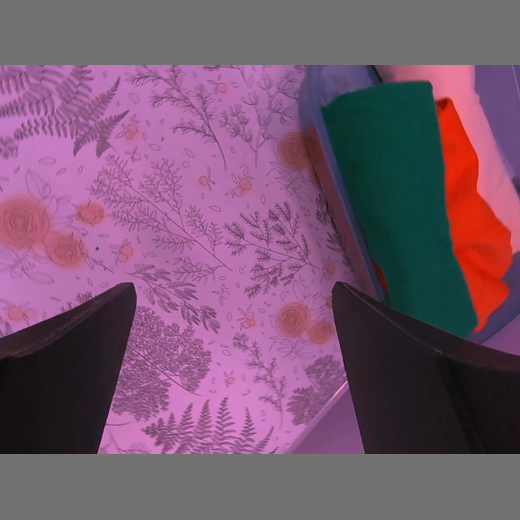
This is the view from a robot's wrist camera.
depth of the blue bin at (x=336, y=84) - 36.3 centimeters
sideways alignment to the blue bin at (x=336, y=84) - Right 10.4 centimeters
